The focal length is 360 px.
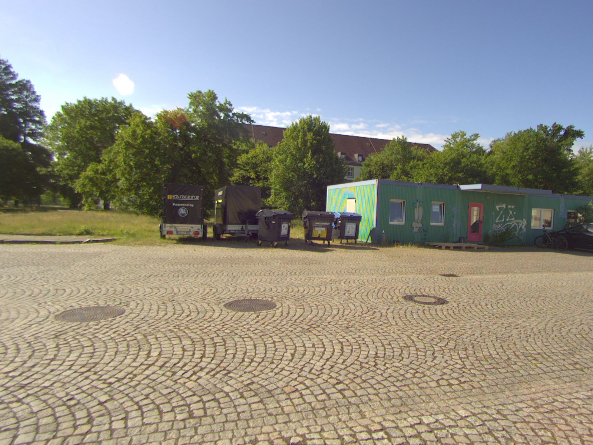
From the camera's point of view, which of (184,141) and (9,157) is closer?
(184,141)

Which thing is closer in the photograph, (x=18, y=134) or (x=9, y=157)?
(x=9, y=157)

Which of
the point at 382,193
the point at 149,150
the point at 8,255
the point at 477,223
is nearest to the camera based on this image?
the point at 8,255

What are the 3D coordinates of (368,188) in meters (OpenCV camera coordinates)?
(3.56, -1.60, 17.71)

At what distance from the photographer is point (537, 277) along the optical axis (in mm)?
9420

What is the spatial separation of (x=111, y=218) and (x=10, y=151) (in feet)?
175

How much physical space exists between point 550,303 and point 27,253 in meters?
13.0

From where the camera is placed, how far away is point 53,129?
5849cm

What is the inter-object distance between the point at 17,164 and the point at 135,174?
41.2m

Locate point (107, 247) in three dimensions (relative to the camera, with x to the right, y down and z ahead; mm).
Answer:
(-6319, 809, 12577)

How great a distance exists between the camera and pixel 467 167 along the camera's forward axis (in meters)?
40.9

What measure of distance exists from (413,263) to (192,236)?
10.7 m

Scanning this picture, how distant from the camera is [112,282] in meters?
7.43

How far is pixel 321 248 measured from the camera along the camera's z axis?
1417cm

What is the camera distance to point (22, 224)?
1698 centimetres

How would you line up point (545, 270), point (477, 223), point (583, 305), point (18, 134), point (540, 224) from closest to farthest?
point (583, 305), point (545, 270), point (477, 223), point (540, 224), point (18, 134)

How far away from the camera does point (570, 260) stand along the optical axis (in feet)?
44.7

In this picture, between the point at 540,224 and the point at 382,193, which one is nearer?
the point at 382,193

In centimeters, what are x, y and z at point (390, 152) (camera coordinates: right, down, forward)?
(1696, -1209, 6488)

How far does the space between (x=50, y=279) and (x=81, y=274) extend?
659mm

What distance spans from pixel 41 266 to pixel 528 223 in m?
23.1

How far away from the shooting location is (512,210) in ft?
66.0

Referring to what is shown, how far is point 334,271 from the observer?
964 centimetres
